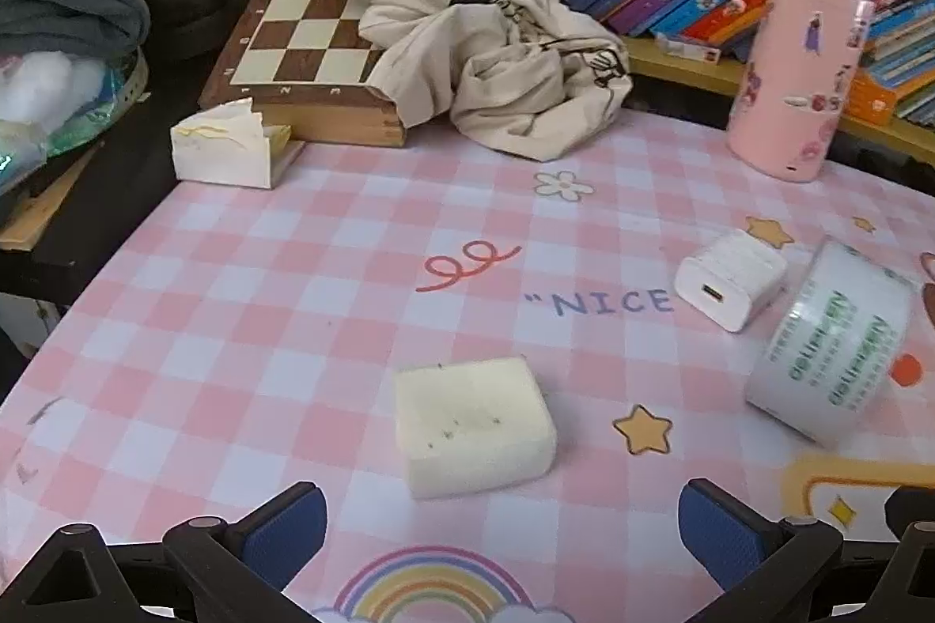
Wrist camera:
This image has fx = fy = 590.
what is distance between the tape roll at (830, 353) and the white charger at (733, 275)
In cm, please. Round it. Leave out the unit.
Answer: 9
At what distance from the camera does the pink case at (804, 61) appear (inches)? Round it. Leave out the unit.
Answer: 14
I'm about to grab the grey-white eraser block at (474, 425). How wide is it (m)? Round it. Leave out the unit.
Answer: 0.05
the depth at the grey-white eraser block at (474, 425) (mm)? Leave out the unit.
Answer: 206
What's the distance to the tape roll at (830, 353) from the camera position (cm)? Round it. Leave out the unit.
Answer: 20
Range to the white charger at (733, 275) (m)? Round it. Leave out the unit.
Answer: 0.29
